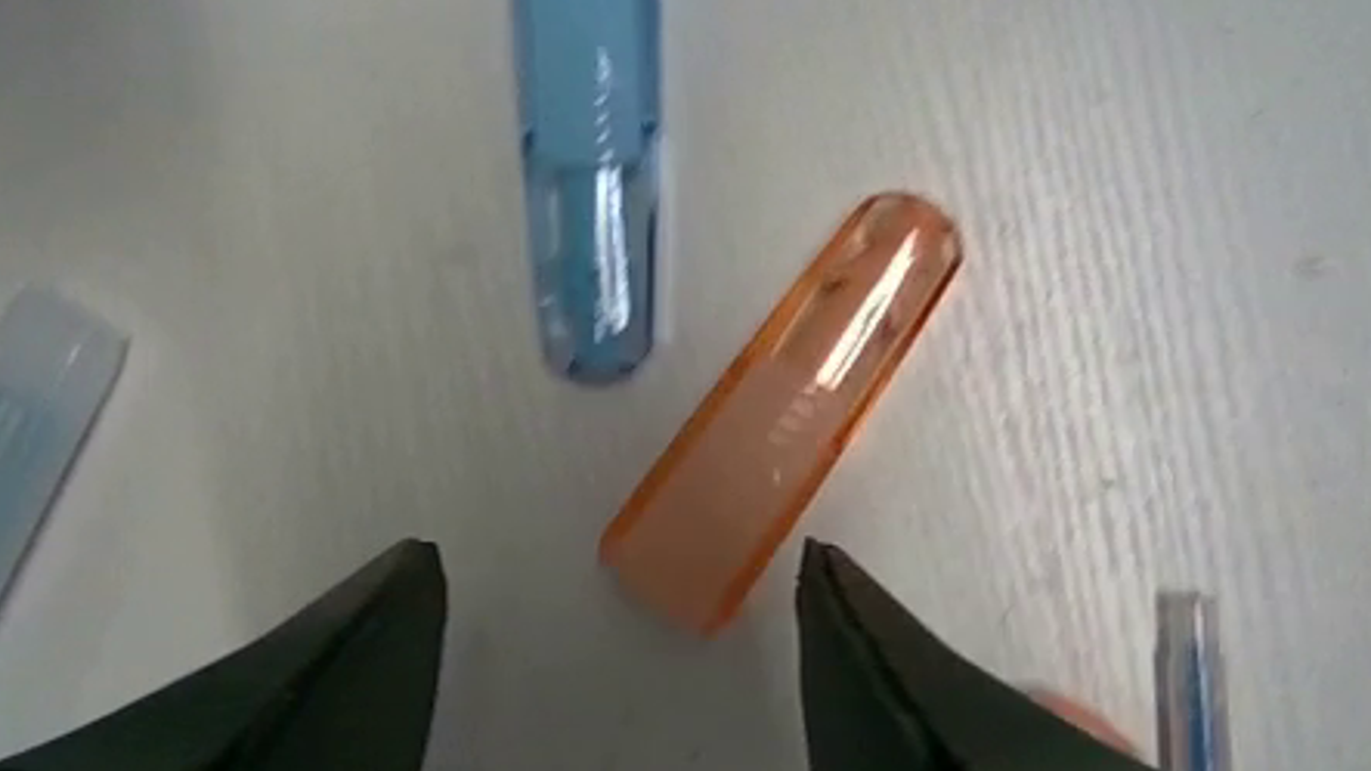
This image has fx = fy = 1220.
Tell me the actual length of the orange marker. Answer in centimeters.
8.4 cm
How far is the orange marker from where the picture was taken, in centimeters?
20.8 cm
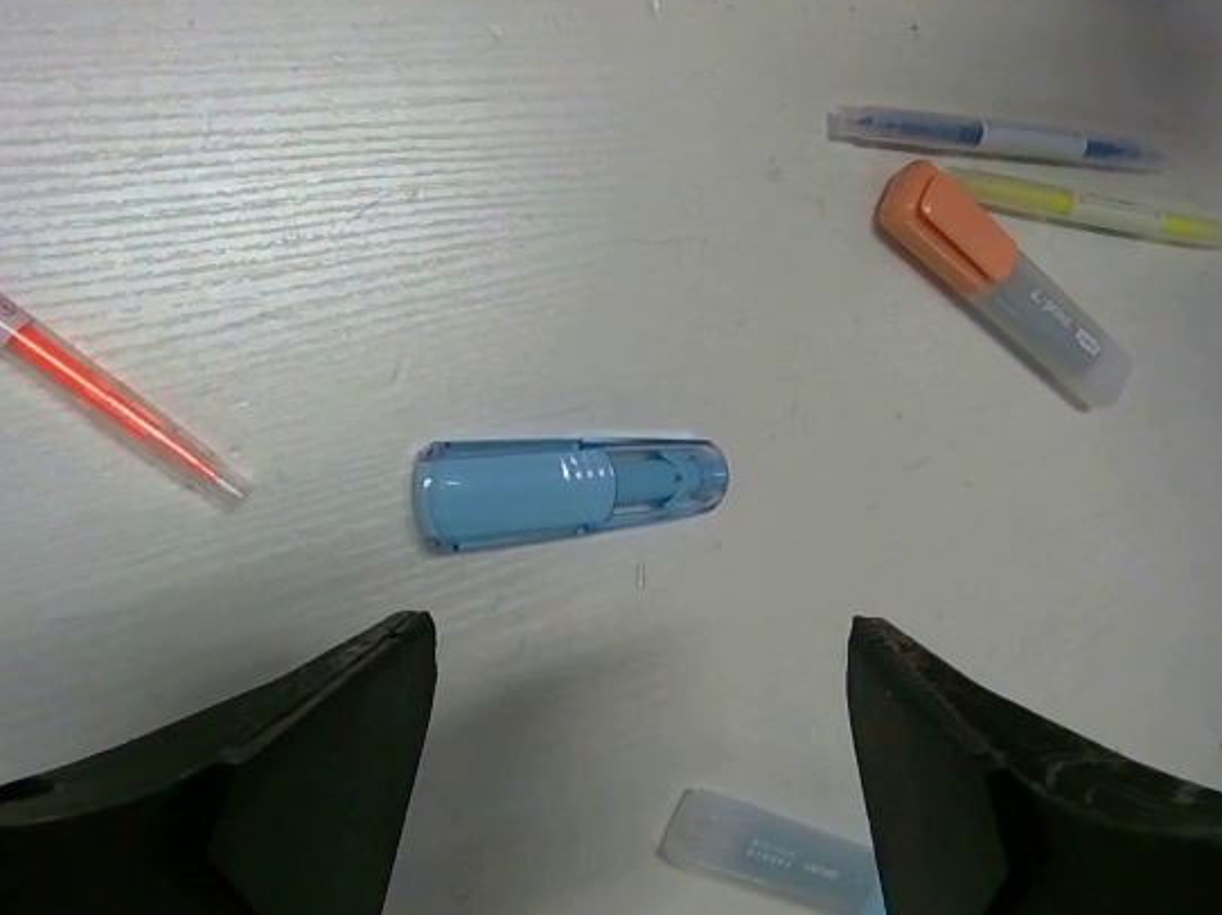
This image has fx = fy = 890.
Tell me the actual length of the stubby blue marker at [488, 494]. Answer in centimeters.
8.5 cm
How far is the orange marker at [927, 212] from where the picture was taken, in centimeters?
26.0 cm
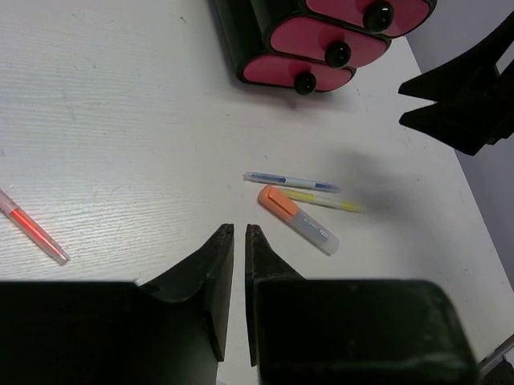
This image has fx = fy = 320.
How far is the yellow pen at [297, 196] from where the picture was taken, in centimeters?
38.4 cm
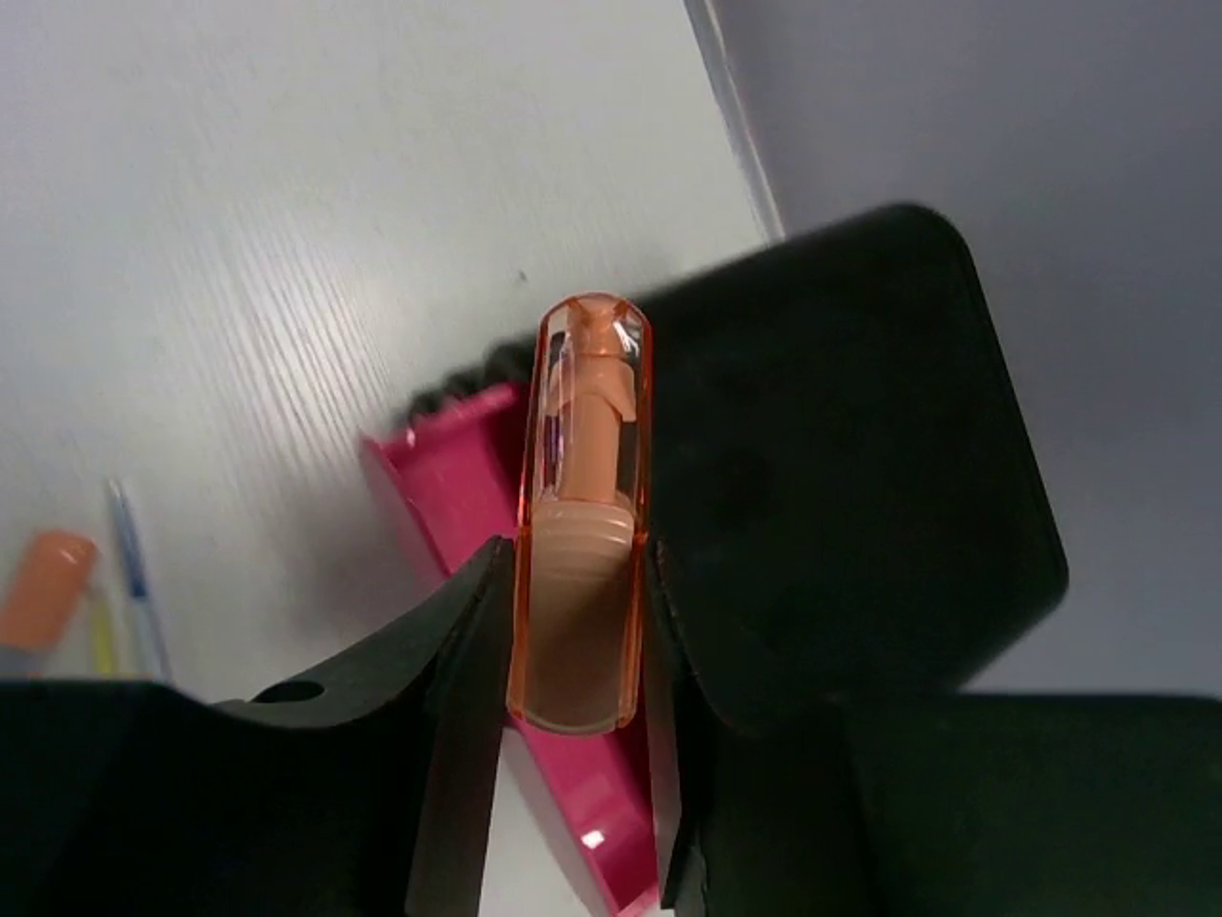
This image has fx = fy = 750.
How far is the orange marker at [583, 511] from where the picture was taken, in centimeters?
13.4 cm
